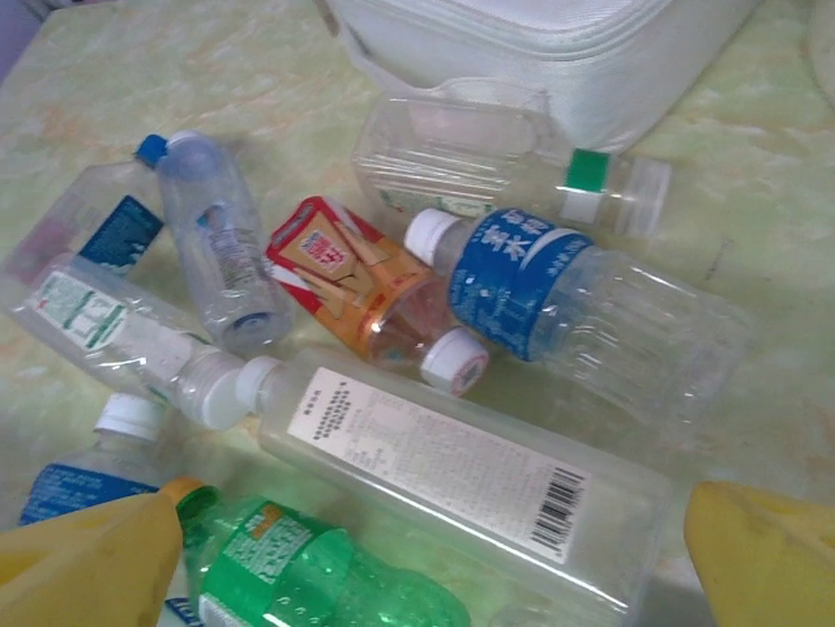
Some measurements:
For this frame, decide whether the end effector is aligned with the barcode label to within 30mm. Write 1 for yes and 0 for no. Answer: 0
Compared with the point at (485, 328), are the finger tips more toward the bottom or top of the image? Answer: bottom
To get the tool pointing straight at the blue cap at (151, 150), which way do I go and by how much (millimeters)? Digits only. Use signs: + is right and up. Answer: -203, +25
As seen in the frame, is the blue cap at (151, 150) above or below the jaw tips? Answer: above
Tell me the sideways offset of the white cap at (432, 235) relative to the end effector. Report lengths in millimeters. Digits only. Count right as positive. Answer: +4
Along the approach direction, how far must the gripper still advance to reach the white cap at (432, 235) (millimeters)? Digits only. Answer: 184
